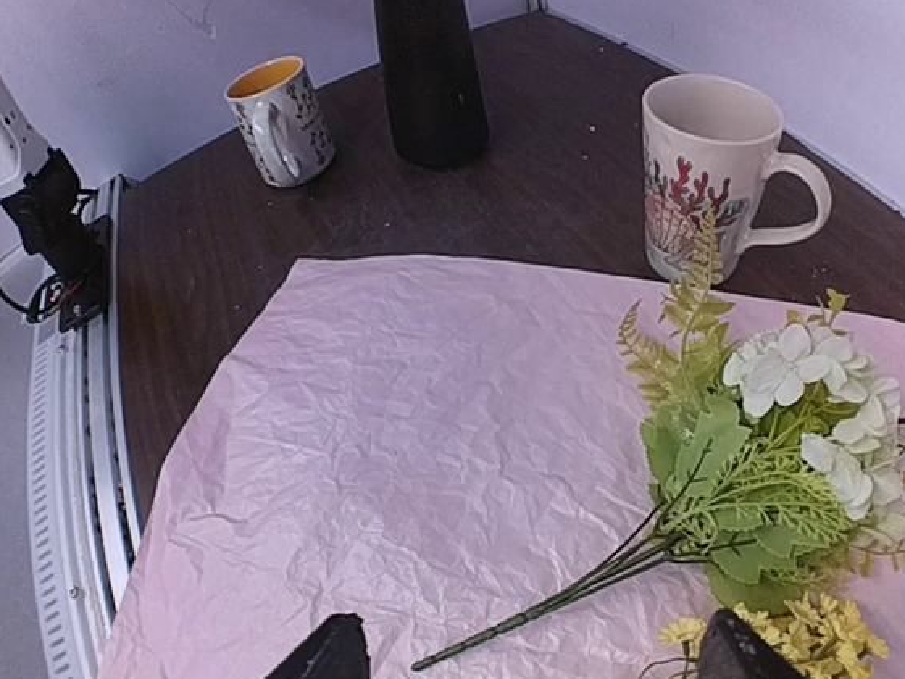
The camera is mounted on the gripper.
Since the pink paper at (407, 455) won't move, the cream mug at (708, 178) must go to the left in the image to meet it.
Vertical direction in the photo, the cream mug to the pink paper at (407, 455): down.
